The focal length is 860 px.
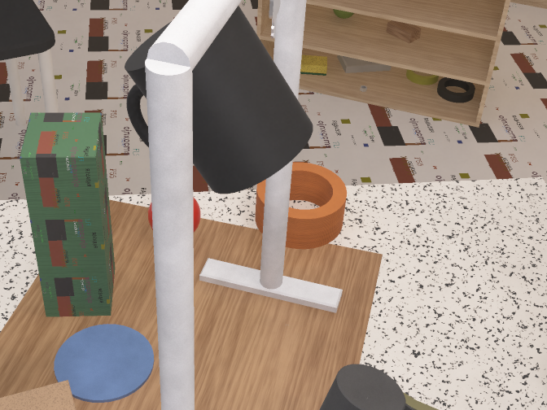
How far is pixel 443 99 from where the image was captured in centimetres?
254.9

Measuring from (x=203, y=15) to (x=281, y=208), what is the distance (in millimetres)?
412

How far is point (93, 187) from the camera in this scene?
82.3cm

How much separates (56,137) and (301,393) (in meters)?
0.349

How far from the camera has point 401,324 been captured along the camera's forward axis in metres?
0.951

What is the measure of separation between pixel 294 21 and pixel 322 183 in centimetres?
35.1

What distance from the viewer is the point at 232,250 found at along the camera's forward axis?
1.028 m

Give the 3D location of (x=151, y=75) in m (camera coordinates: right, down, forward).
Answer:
(-0.066, -0.070, 0.469)

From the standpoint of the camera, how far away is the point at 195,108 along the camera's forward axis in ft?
1.877

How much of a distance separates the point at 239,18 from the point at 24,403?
1.361 ft

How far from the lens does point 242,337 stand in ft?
3.032

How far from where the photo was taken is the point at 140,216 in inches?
41.95

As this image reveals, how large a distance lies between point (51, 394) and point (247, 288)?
10.35 inches

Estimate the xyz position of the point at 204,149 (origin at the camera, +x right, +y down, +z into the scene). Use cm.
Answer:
(-4.7, -3.8, 59.1)

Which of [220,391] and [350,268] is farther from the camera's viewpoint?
[350,268]

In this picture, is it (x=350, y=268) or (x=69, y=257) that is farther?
(x=350, y=268)

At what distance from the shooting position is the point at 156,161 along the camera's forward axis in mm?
506

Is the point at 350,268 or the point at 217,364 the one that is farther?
the point at 350,268

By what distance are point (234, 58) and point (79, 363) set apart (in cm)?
44.1

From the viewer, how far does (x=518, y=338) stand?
3.102 ft

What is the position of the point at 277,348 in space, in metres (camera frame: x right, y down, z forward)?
(0.005, 0.152, 0.915)
